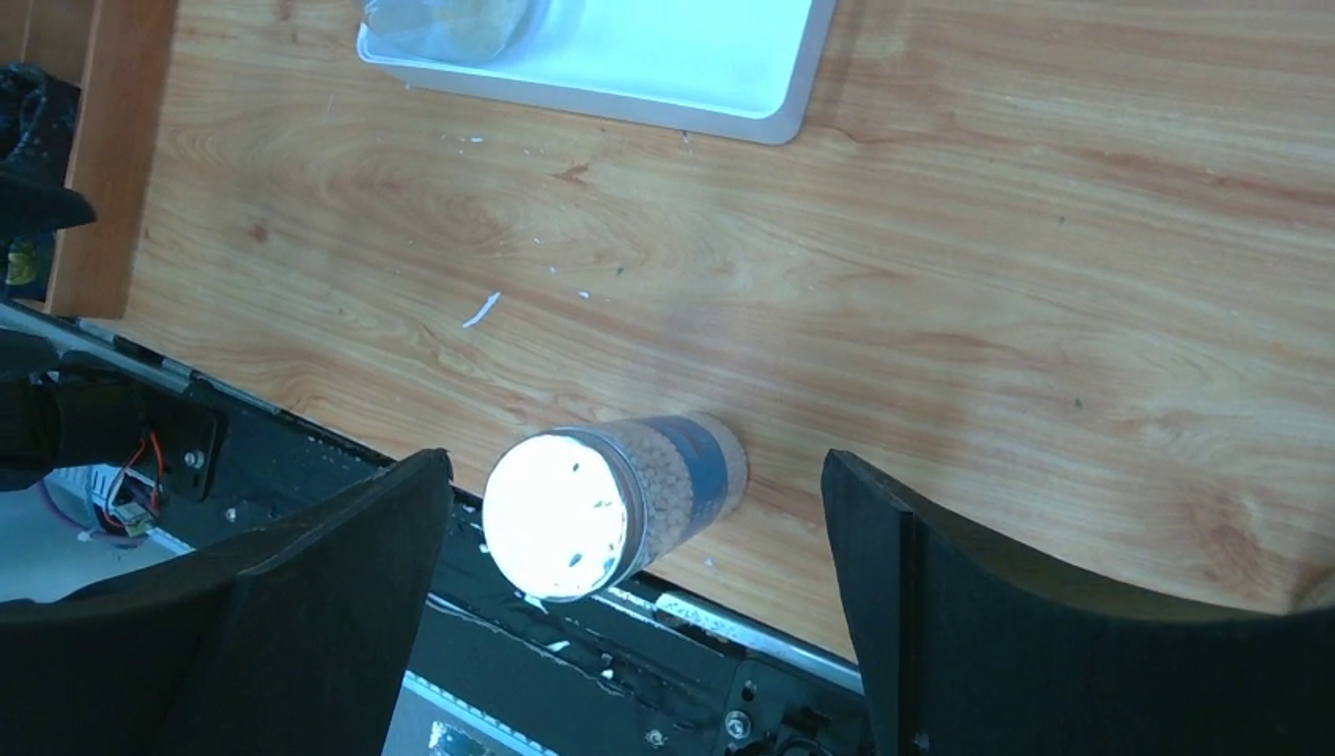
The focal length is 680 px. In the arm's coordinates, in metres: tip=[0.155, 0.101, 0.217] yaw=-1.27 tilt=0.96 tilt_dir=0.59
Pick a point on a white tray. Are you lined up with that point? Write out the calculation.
White tray: at (679, 63)
Going straight down, the gripper lands at: (802, 427)
Offset right in the picture ≈ -0.064 m
Offset up in the picture ≈ 0.196 m
Picture right, in the arm's axes = (cos(yaw), sin(yaw)) = (cos(-1.27), sin(-1.27)) = (0.296, -0.955)
Picture up, in the arm's axes = (-sin(yaw), cos(yaw)) = (0.955, 0.296)
Move = offset right · picture right + offset up · picture up = -0.064 · (0.296, -0.955) + 0.196 · (0.955, 0.296) = (0.168, 0.119) m
New position = tip + move = (0.155, 0.101) + (0.168, 0.119) = (0.323, 0.220) m
Distance to move = √(0.168² + 0.119²) = 0.206 m
Lined up (within 0.02 m)? 0.206 ≥ 0.02, so no
